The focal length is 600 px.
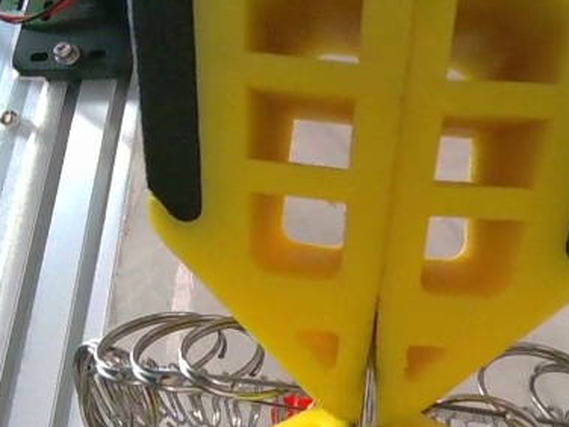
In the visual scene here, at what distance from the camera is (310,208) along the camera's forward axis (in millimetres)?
306

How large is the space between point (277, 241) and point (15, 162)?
1.017 ft

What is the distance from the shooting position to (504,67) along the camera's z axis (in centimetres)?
6.5

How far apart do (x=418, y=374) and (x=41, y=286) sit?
0.916 ft

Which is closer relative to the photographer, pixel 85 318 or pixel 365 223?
pixel 365 223

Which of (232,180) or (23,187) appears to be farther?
(23,187)

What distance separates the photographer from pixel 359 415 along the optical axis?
0.079 metres

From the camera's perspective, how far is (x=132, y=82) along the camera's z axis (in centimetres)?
35.8

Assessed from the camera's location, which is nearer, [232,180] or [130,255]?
[232,180]

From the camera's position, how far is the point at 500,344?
68mm

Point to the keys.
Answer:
[164, 382]

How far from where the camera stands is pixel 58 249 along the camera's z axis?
0.321 m

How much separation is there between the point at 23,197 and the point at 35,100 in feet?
0.205

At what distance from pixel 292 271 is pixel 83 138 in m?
0.302

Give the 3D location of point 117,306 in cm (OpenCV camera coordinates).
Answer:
(-8.1, 4.6, 30.3)

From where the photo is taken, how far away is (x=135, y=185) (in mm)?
329

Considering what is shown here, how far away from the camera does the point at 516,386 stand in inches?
10.00

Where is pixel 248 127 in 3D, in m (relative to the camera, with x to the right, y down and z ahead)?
(-0.003, -0.009, 0.061)
